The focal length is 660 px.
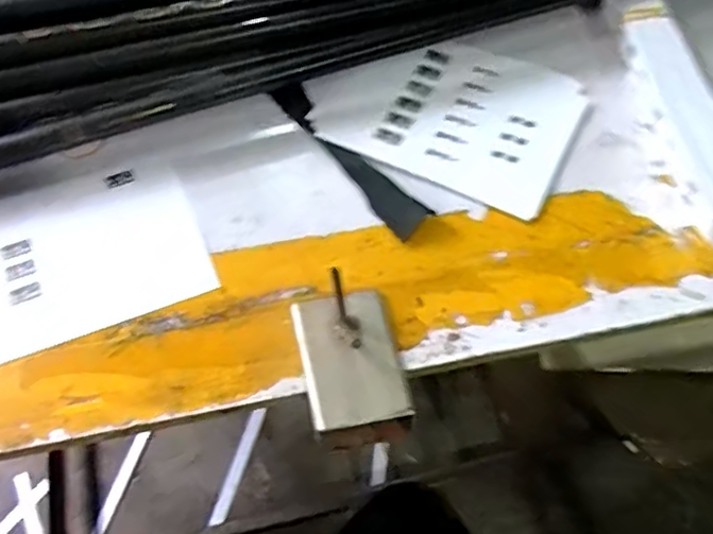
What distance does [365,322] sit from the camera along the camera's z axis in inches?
15.91

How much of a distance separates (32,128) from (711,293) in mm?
460

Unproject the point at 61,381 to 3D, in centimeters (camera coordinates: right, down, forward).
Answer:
(-17.7, 6.9, 38.6)

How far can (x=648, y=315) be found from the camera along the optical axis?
0.417 m

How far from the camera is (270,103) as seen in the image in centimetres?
49.1

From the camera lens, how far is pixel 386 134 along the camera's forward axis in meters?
0.491

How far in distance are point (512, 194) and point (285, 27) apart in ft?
0.687

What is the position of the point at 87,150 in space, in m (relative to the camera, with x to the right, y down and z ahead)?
(-0.194, -0.084, 0.472)

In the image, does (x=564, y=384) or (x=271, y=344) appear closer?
(x=271, y=344)

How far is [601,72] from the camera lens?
0.519 m

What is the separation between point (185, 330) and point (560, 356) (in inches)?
28.50

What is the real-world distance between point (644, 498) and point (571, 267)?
0.755 metres

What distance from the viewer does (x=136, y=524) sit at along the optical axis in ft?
3.382

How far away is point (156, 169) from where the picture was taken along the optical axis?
0.472m

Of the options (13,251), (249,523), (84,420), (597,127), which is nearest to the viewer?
(84,420)

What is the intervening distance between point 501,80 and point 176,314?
0.302 m

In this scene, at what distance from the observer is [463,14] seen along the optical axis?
1.756ft

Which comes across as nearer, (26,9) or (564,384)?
(26,9)

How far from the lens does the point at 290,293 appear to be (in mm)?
422

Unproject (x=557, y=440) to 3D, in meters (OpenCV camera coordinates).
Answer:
(0.324, 0.281, 1.075)

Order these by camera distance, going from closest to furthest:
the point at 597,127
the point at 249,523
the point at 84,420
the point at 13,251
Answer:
the point at 84,420 < the point at 13,251 < the point at 597,127 < the point at 249,523

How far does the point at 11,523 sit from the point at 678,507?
1.040m
